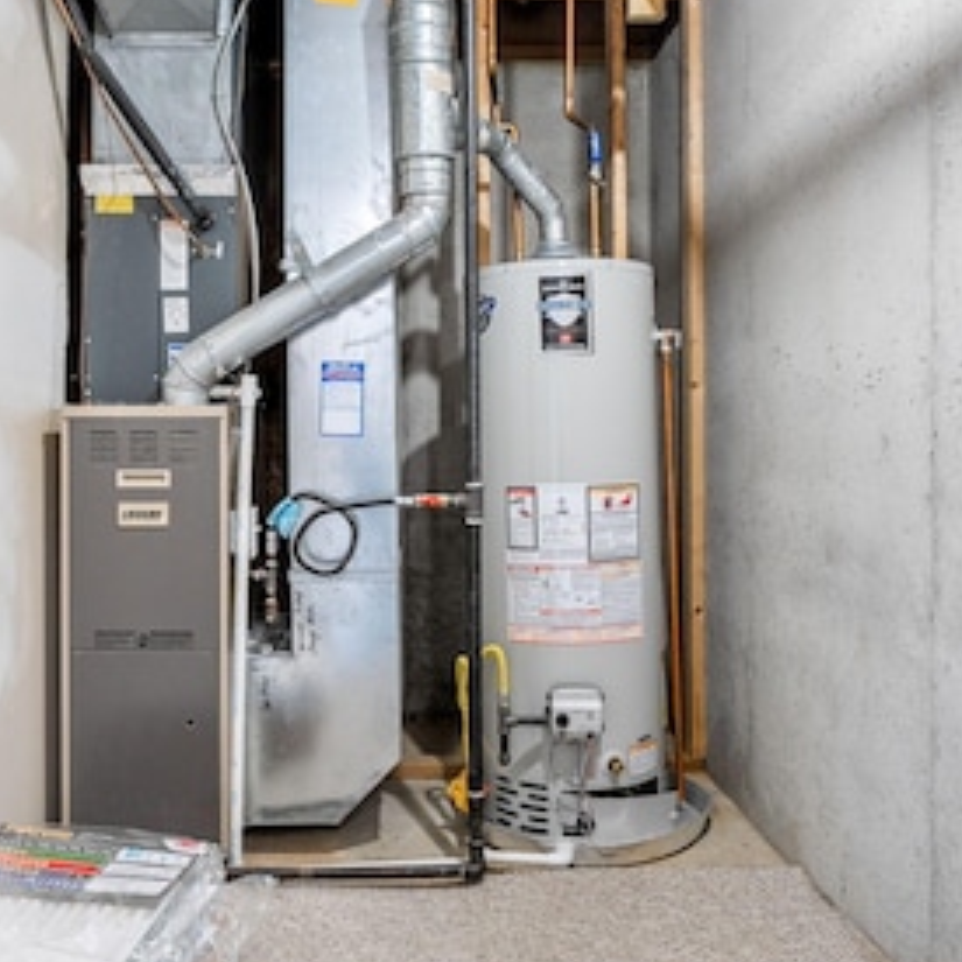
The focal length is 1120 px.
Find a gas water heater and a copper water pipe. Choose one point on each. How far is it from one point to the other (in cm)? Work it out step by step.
Gas water heater: at (575, 550), depth ≈ 263.3 cm
Copper water pipe: at (571, 36), depth ≈ 316.3 cm
Difference across the image ≈ 142.3 cm
Depth difference = 316.3 - 263.3 = 53.0 cm
Distance = √(difference across the image² + depth difference²) = √(142.3² + 53.0²) = 151.8 cm
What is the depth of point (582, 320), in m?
2.652
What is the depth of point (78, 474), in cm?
246.2
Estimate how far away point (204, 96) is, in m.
2.799
